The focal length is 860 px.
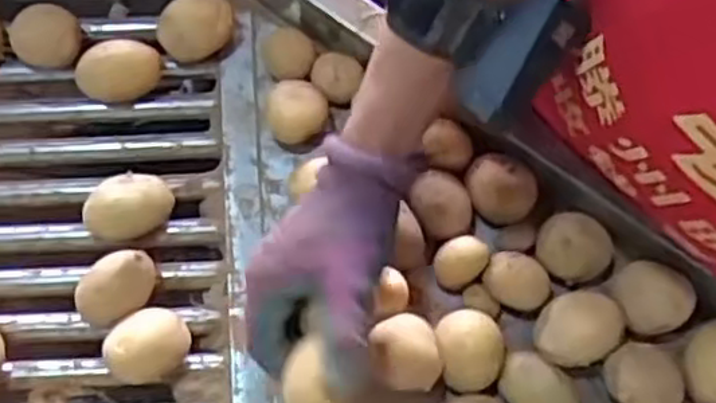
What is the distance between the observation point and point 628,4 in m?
0.369

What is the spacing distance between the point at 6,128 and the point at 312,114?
8.58 inches

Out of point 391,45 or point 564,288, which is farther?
point 564,288

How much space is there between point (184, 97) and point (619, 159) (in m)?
0.304

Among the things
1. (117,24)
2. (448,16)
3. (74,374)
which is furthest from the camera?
(117,24)

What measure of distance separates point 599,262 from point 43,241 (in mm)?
367

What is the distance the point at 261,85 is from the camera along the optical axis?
0.604 meters

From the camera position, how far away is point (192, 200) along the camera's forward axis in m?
0.590

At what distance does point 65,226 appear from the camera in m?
0.571

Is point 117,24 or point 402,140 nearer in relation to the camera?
point 402,140

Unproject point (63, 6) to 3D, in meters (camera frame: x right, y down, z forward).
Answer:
(-0.211, -0.140, 0.596)

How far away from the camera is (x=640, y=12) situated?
14.20 inches

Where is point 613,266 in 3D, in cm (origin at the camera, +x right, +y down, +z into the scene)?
(16.3, 4.2, 58.2)

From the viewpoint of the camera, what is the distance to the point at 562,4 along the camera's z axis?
0.417 metres

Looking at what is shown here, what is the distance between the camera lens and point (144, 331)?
0.522m

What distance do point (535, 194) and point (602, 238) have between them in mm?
49

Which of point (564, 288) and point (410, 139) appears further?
point (564, 288)

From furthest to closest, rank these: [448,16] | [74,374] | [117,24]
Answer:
[117,24]
[74,374]
[448,16]

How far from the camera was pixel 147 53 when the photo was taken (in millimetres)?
566

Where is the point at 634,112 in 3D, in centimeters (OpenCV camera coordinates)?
(12.3, -4.0, 40.3)

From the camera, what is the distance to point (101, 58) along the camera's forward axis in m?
0.561

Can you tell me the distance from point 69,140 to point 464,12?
301 millimetres

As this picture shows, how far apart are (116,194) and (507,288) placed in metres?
0.256
